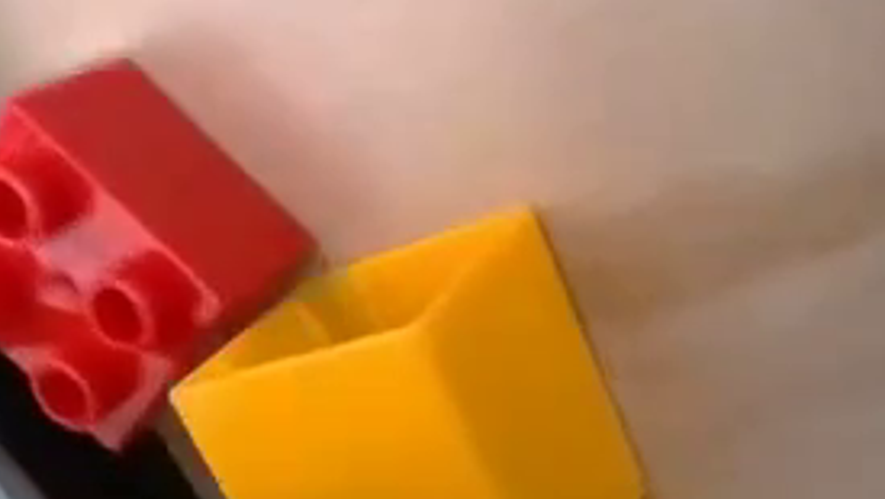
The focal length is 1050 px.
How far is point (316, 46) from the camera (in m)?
0.11
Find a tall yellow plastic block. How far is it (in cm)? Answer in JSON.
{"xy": [436, 471], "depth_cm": 10.0}
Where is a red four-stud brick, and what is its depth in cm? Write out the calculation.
Location: (101, 239)
Edges: (1, 349), (206, 135)
Size in the image = √((206 - 1)² + (349 - 135)²) = 296 px
Real size ≈ 3.3 cm
Depth = focal length · real size / size in the image = 1050 · 3.3 / 296 = 11.7 cm
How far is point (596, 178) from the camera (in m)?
0.11
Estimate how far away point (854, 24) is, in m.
0.09
